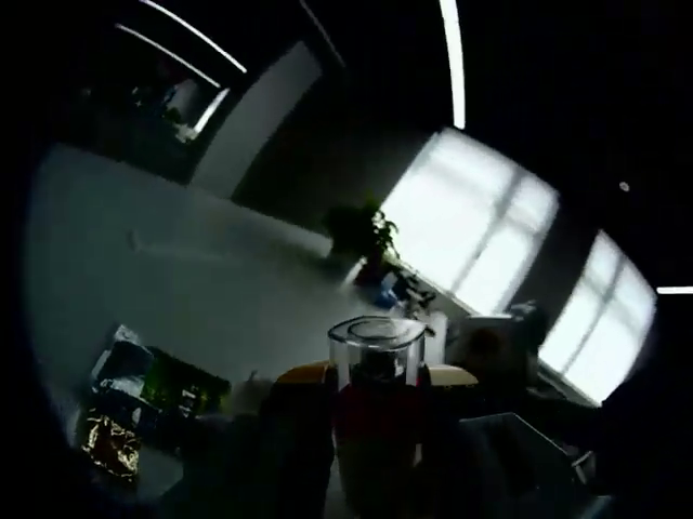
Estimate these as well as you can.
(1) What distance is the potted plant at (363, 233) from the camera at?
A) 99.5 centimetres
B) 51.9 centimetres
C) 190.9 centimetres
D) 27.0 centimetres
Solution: A) 99.5 centimetres
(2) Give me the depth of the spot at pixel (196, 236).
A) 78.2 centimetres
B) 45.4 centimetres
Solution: B) 45.4 centimetres
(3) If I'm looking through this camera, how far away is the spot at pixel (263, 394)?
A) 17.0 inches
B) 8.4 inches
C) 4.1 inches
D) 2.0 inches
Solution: B) 8.4 inches
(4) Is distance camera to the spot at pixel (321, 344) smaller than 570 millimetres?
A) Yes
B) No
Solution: A) Yes
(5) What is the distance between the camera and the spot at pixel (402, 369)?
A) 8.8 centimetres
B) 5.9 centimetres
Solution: A) 8.8 centimetres
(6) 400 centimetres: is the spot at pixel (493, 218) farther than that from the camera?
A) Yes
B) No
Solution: B) No
